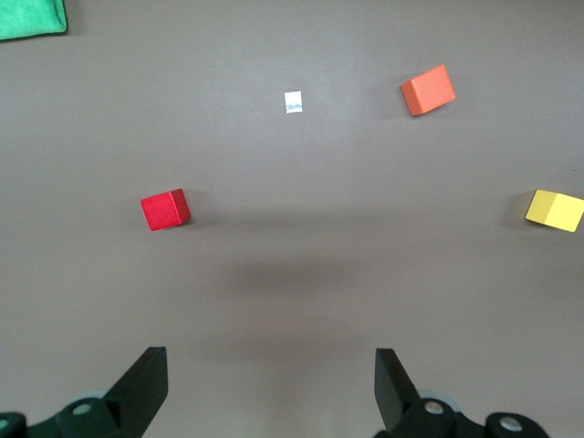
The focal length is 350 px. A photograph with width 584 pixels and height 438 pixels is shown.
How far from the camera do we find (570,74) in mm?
525

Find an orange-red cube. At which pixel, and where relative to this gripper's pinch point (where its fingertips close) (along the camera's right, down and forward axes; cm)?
(428, 89), offset (19.1, -24.3, 31.3)

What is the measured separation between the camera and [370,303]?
1.973ft

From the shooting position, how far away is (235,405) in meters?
0.643

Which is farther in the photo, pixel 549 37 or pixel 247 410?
pixel 247 410

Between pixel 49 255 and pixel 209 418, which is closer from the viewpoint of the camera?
pixel 49 255

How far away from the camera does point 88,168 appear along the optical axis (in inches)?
21.45

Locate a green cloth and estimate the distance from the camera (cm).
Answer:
(33,17), 48.0 cm

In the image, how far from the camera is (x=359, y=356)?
0.624 metres

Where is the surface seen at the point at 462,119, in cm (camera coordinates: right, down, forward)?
(25.6, -15.9, 53.7)

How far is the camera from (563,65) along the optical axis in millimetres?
522

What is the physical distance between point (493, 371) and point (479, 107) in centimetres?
46.4

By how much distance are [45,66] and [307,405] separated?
697 millimetres

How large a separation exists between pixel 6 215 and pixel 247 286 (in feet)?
1.310

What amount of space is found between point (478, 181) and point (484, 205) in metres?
0.042

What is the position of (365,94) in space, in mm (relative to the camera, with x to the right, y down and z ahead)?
(105, -192, 526)

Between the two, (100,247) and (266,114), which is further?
(100,247)

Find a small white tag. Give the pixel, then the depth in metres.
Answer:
(294, 102), 0.527 metres

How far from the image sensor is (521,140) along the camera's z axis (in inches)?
21.46

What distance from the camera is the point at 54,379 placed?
62.6 centimetres
